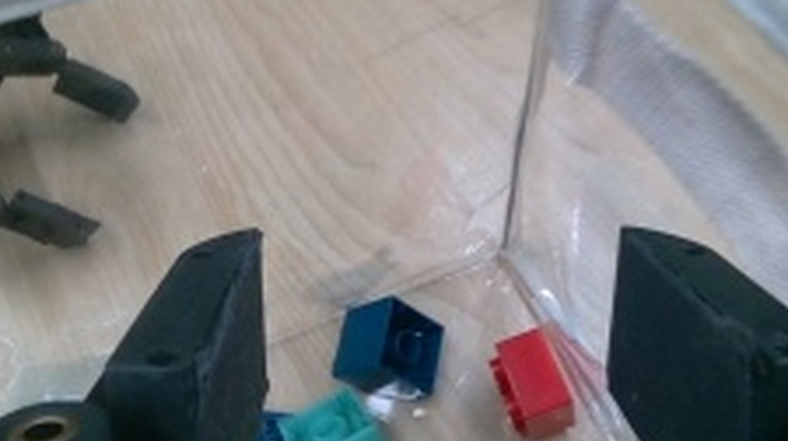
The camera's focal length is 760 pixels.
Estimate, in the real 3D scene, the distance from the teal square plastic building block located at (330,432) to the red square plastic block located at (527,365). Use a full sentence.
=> Measured point to point, the teal square plastic building block located at (330,432) and the red square plastic block located at (527,365) are 3.1 inches apart.
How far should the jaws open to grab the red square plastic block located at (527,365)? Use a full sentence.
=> A grasp on the red square plastic block located at (527,365) requires a jaw opening of about 0.9 inches.
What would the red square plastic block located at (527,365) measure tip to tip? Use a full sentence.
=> The longest side of the red square plastic block located at (527,365) is approximately 1.5 inches.
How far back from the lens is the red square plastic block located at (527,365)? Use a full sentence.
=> The red square plastic block located at (527,365) appears at a camera distance of 11.1 inches.
